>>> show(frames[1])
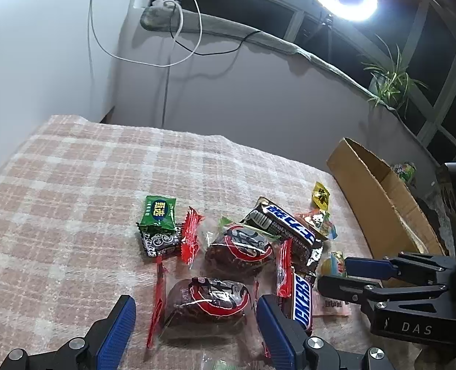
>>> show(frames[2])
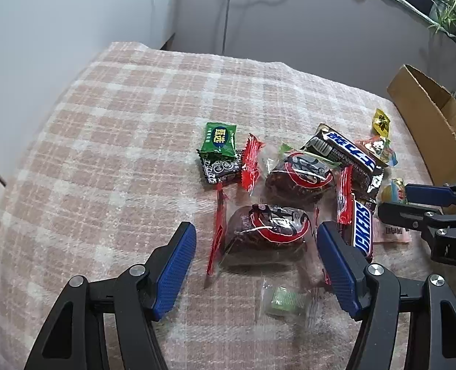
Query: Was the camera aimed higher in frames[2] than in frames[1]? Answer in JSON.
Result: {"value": "no"}
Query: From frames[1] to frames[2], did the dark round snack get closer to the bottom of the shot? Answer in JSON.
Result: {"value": "no"}
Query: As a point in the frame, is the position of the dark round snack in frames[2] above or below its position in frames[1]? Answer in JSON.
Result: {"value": "above"}
